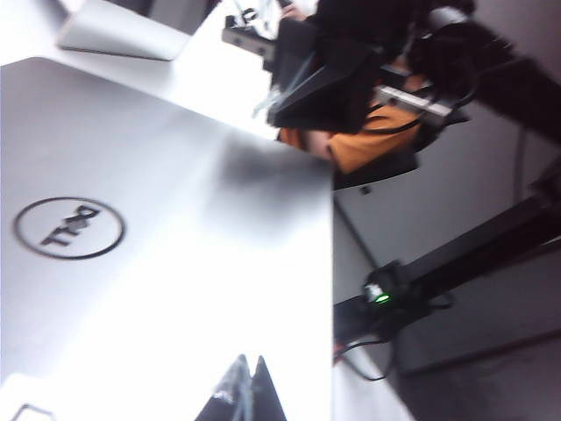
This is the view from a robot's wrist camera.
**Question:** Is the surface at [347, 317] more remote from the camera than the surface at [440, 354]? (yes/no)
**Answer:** No.

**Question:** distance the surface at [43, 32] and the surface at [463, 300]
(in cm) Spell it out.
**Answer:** Three hundred centimetres.

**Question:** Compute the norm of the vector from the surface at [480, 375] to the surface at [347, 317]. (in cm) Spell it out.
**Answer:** Two hundred forty centimetres.

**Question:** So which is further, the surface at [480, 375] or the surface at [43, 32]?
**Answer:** The surface at [480, 375].

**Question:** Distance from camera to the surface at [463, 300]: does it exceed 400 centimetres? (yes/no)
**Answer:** No.

